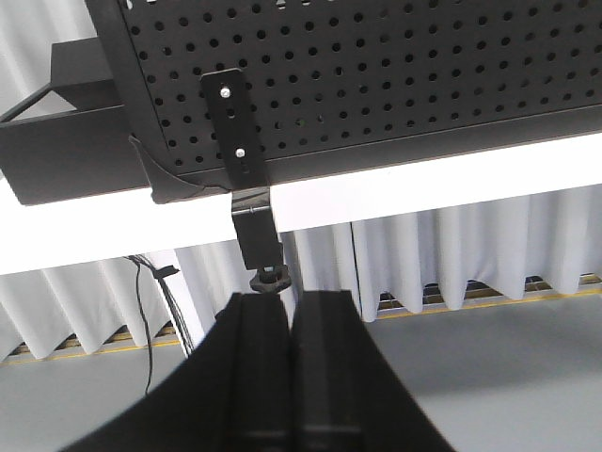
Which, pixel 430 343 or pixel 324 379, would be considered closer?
pixel 324 379

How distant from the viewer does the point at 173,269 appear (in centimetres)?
71.9

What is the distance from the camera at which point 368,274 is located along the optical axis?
50.29 inches

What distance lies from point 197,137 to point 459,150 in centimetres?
19.9

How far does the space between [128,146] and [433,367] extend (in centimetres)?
107.8

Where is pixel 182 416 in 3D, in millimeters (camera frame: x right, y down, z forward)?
(-15, 29, 65)

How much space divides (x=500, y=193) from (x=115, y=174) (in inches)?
12.15

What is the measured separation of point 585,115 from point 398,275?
101.1cm

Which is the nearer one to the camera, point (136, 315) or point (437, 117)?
point (437, 117)

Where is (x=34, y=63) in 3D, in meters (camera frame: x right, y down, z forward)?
(-0.565, -0.316, 1.034)

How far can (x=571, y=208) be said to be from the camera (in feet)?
3.915

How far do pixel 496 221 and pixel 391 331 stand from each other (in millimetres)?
421

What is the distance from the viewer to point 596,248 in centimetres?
129.9

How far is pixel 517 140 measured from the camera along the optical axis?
353 mm

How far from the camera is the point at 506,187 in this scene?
1.121 feet

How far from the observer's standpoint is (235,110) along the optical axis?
33.0 centimetres

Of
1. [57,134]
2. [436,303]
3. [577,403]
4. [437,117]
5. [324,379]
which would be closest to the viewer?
[324,379]

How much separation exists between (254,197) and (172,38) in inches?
4.90

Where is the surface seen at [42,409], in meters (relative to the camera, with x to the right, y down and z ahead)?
(-0.686, 0.565, 1.298)

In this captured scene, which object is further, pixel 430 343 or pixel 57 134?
pixel 430 343

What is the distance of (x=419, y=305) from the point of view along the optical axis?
4.388 feet

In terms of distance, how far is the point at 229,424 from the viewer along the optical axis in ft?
0.222

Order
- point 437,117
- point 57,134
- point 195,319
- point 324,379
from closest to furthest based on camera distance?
point 324,379 < point 437,117 < point 57,134 < point 195,319
